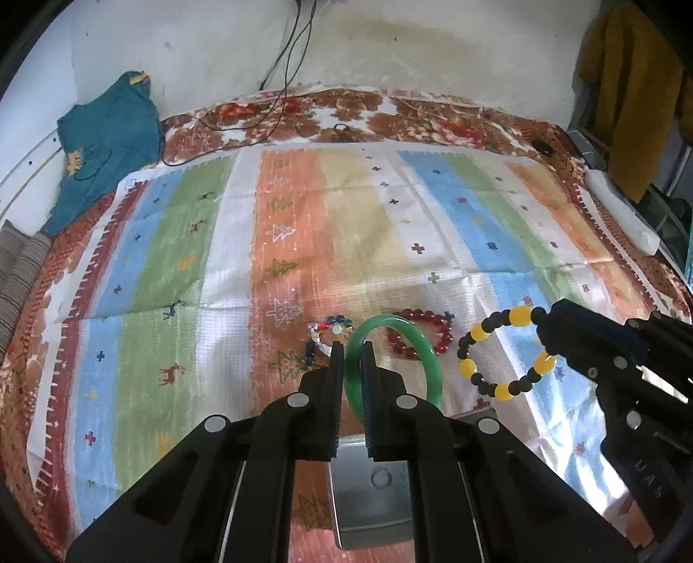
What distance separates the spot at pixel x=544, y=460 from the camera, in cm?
Somewhere near 18.1 cm.
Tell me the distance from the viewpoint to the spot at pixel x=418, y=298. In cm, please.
Close to 31.5 cm.
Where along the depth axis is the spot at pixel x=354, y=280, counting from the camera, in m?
I'd say 0.324 m.
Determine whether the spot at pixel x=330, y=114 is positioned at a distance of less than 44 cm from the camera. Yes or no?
No
